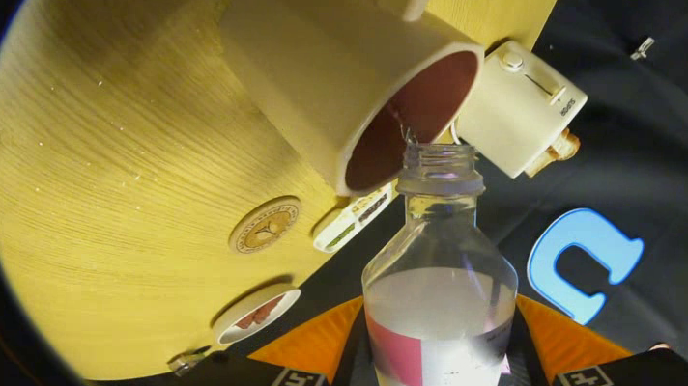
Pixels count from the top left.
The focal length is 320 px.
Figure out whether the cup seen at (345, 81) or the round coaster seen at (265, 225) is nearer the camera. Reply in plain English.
Checking the round coaster seen at (265, 225) against the cup seen at (345, 81), the one with less depth is the cup.
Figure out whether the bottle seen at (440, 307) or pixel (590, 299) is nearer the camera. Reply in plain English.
Checking pixel (590, 299) against the bottle seen at (440, 307), the one with less depth is the bottle seen at (440, 307).
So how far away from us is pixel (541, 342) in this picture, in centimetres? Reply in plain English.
The depth of pixel (541, 342) is 8.3 centimetres.
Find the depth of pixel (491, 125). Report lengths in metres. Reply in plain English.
Along the camera's viewing axis, pixel (491, 125) is 0.438 metres out.
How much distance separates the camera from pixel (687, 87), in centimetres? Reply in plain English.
Pixel (687, 87) appears at a camera distance of 52.2 centimetres.
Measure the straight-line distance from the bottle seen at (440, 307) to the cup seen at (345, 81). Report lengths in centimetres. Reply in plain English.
Straight-line distance, the bottle seen at (440, 307) to the cup seen at (345, 81): 8.3 centimetres.
